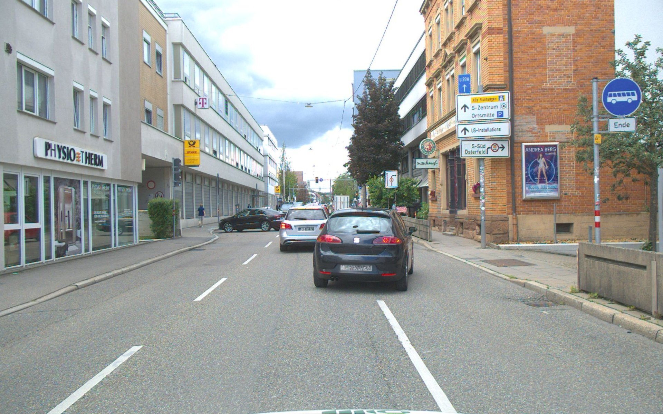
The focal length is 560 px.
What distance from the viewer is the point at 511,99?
61.2 ft

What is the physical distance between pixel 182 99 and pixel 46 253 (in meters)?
23.4

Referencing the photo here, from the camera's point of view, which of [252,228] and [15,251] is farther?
[252,228]

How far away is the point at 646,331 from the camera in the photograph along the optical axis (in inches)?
270

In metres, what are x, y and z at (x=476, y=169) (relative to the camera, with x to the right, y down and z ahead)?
(5.33, -1.25, 21.36)

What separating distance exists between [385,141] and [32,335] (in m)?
41.1

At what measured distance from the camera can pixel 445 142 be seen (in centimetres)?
2644

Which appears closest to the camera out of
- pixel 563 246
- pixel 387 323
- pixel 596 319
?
pixel 387 323

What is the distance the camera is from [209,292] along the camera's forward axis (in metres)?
10.4

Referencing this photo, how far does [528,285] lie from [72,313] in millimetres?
8133

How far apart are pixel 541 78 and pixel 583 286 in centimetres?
1204

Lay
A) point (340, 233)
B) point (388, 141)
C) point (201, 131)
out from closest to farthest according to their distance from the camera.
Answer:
1. point (340, 233)
2. point (201, 131)
3. point (388, 141)

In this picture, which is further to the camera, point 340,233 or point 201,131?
point 201,131

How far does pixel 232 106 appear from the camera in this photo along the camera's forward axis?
60.3 m

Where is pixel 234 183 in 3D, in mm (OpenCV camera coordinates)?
(-11472, -2133, 62690)

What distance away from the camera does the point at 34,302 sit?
10124 millimetres

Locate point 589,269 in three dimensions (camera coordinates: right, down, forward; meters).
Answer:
(4.05, 1.01, 8.94)

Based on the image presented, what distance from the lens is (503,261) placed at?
14.7 m

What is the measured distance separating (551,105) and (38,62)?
1571cm

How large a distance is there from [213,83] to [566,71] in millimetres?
35828

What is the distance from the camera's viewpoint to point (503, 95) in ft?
61.1

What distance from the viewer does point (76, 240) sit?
17791 mm
